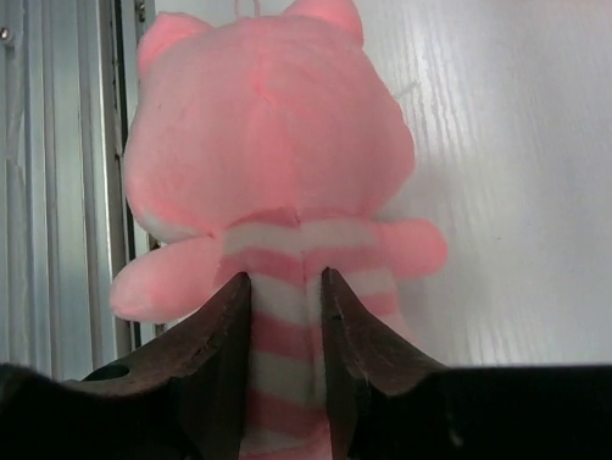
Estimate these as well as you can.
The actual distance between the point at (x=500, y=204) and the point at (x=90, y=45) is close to 29cm.
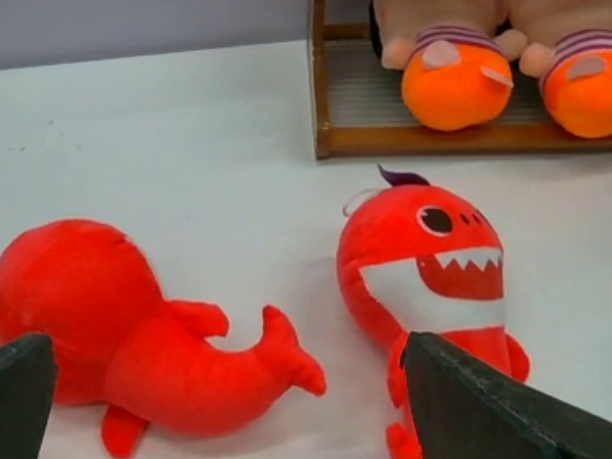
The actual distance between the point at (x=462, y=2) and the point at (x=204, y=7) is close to 26cm.
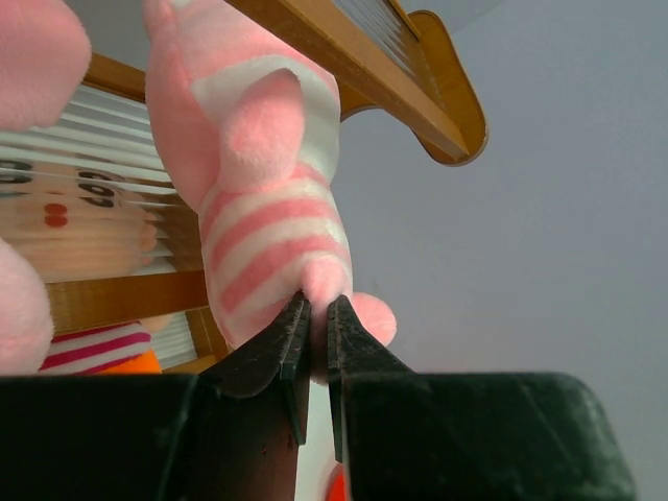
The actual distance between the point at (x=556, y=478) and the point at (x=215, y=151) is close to 14cm.
